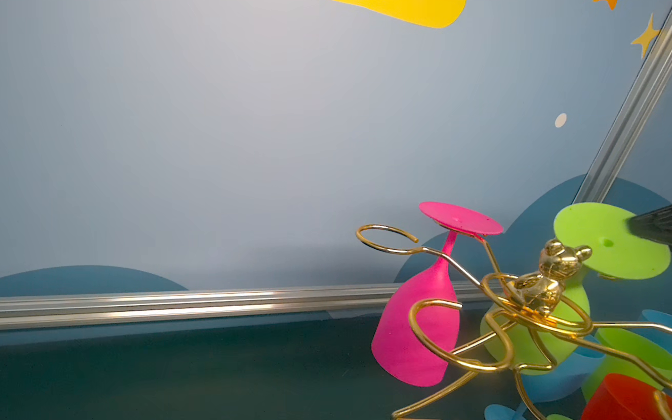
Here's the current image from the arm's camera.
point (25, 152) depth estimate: 0.362m.
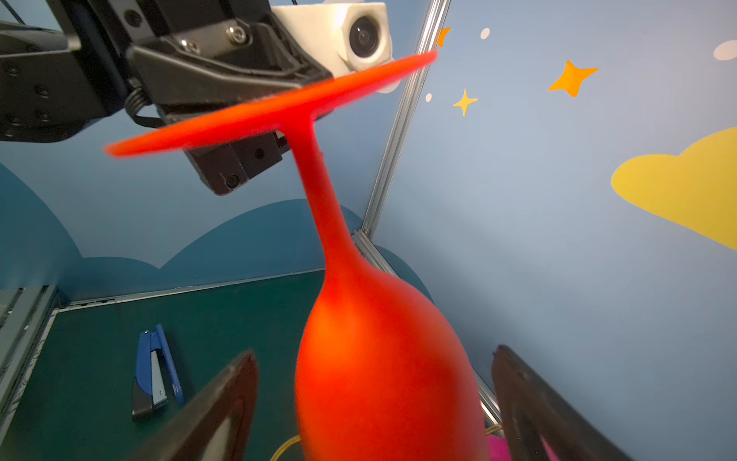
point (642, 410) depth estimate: 0.390m.
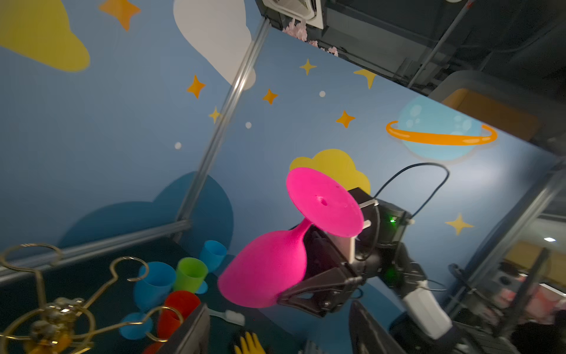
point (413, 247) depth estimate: 0.685m.
